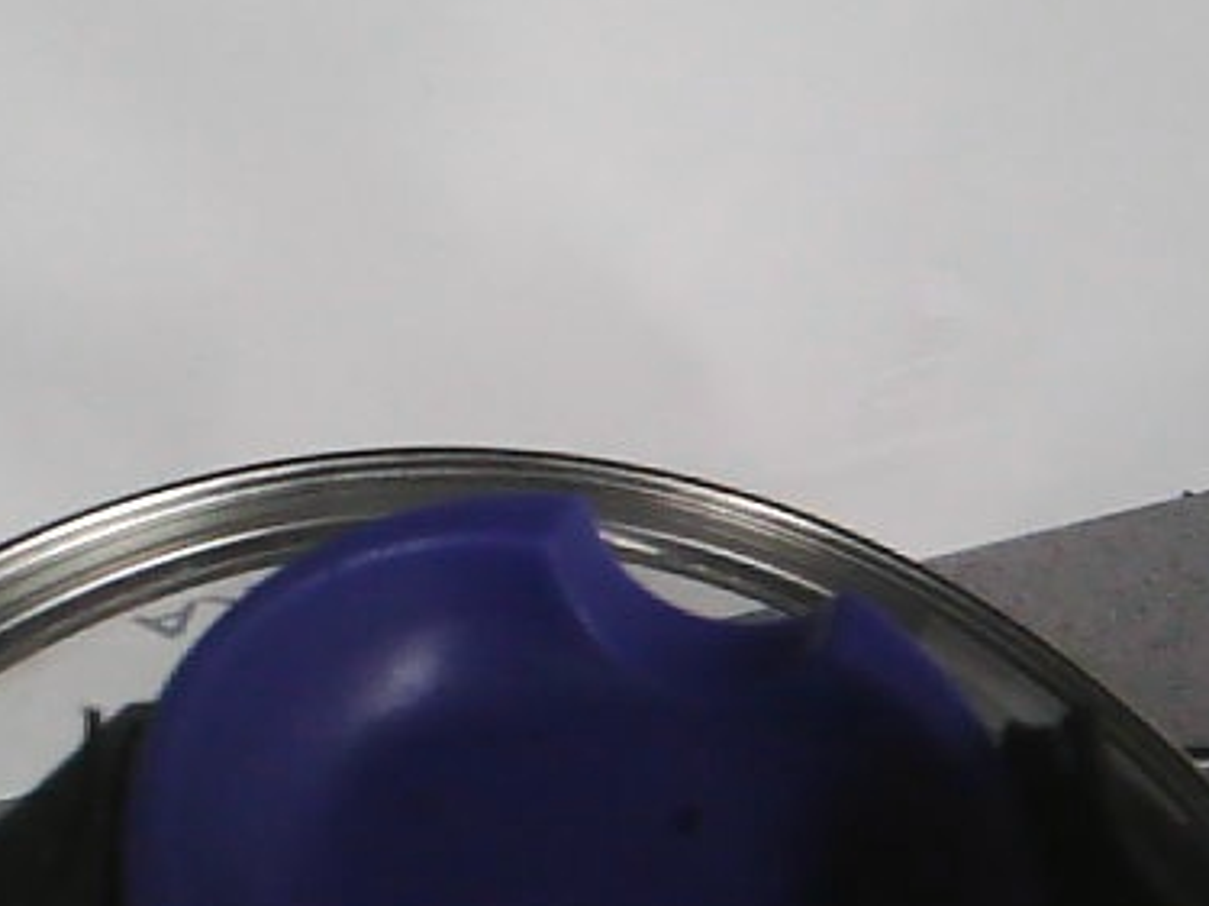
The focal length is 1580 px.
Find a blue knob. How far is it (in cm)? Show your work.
Location: (552, 888)
Endpoints: (127, 854), (1026, 854)
Apparent span = 1026 - 127 = 899 px
True span ≈ 5.4 cm
Depth = focal length · true span / apparent span = 1580 · 5.4 / 899 = 9.5 cm
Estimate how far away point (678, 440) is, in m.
0.447
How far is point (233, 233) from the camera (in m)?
0.349
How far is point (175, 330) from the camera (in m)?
0.357
